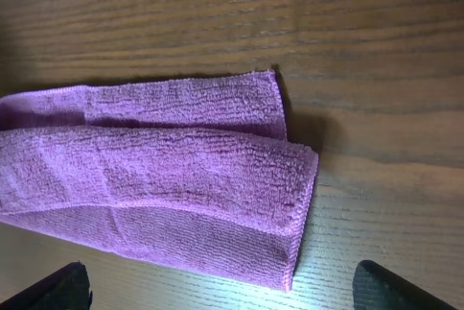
How far ahead, along the approach direction, is the purple cloth near (150, 171) from the gripper fingers (inches)?
Answer: 4.4in
In which lateral direction, left or right, does the purple cloth near (150, 171) sit relative to the gripper?
Answer: left
